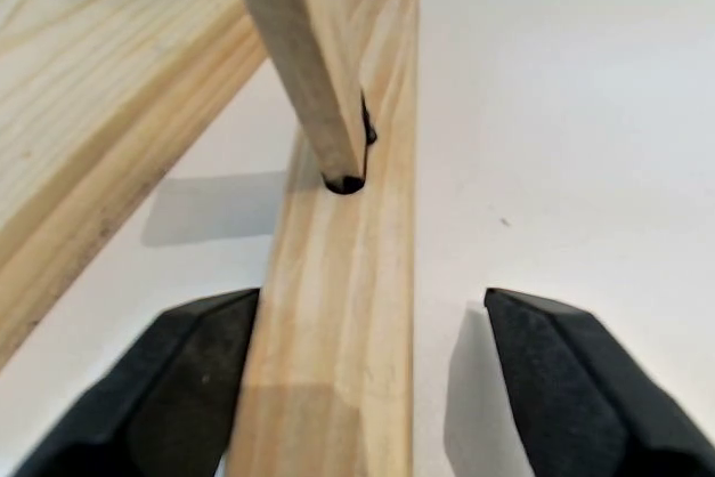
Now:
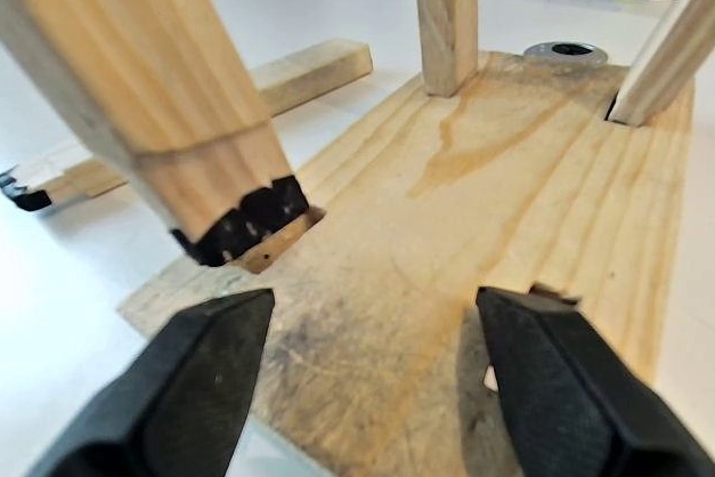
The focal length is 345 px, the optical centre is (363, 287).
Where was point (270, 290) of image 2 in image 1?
on the gripper
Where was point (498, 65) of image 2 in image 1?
out of view
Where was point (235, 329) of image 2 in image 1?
on the gripper
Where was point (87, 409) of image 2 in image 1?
on the gripper
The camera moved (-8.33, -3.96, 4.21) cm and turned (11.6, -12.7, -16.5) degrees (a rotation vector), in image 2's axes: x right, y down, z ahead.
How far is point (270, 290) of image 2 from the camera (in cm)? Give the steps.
In image 1: it moves with the camera, so can't triangulate
Depth ≈ 9.1 cm
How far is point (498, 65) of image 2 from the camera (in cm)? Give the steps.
In image 1: out of view, so can't triangulate
Depth ≈ 20.3 cm
